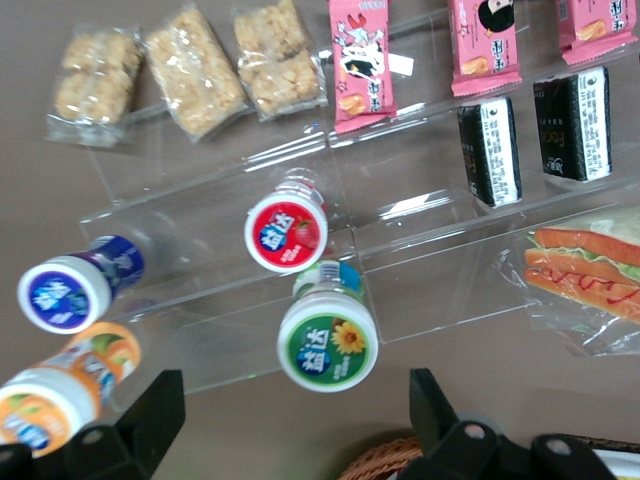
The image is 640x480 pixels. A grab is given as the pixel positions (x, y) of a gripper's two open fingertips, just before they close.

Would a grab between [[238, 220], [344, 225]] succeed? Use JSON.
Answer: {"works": true}

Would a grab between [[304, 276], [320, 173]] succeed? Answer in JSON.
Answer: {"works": true}

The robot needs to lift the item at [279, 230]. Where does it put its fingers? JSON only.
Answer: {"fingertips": [[242, 202], [338, 244]]}

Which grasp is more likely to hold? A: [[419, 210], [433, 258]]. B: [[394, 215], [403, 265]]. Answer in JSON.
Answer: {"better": "A", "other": "slips"}

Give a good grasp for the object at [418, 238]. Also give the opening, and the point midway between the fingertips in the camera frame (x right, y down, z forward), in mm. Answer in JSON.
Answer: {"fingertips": [[414, 223], [424, 252]], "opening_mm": 36, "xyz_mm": [104, -3, 421]}

